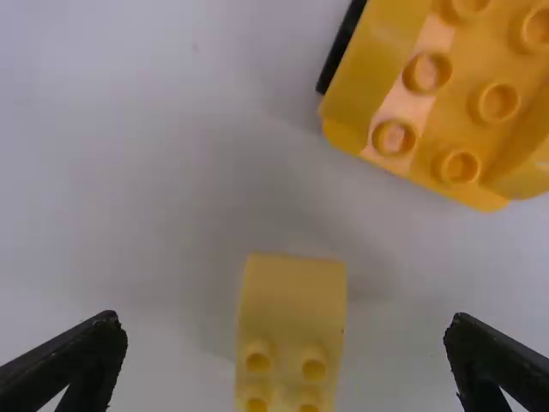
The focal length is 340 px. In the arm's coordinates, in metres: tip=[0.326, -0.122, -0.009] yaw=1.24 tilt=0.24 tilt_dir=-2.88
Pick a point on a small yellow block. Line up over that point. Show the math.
Small yellow block: at (294, 296)
Spot straight below the gripper: (283, 330)
Gap right in the image ≈ 0.003 m
Gap up in the image ≈ 0.010 m
Image right, in the arm's axes = (cos(yaw), sin(yaw)) = (cos(1.24), sin(1.24)) = (0.325, 0.946)
Image up, in the arm's axes = (-sin(yaw), cos(yaw)) = (-0.946, 0.325)
Move = gap right × image right + gap up × image up = 0.003 × (0.325, 0.946) + 0.010 × (-0.946, 0.325) = (-0.008, 0.006) m
New position = tip + move = (0.326, -0.122) + (-0.008, 0.006) = (0.318, -0.116) m
Length of the move = √((-0.008)² + 0.006²) = 0.010 m
Lined up to begin with (within 0.02 m)? 0.010 < 0.02, so yes
